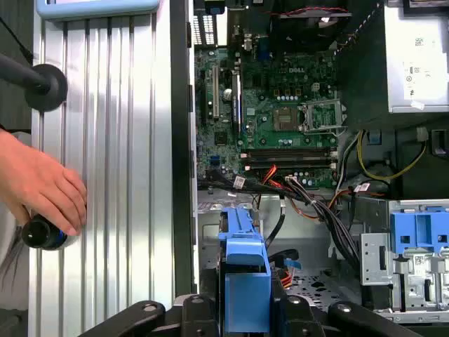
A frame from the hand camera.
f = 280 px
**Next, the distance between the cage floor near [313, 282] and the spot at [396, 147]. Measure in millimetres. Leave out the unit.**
270

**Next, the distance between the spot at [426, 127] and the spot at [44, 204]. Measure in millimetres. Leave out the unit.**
575

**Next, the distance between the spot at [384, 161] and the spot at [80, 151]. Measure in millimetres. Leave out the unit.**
529

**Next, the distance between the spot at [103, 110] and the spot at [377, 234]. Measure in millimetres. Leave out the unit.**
463

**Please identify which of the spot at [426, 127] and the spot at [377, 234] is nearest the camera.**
spot at [377, 234]

